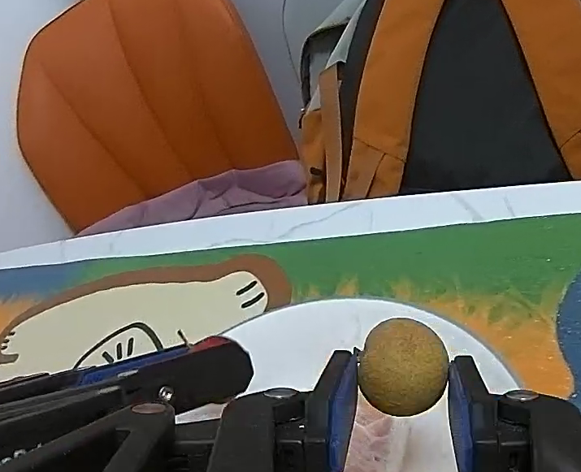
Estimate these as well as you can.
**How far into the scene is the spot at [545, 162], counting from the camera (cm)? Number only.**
47.9

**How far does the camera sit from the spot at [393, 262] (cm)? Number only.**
32.9

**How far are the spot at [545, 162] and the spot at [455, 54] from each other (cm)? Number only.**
13.5

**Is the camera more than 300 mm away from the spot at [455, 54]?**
yes

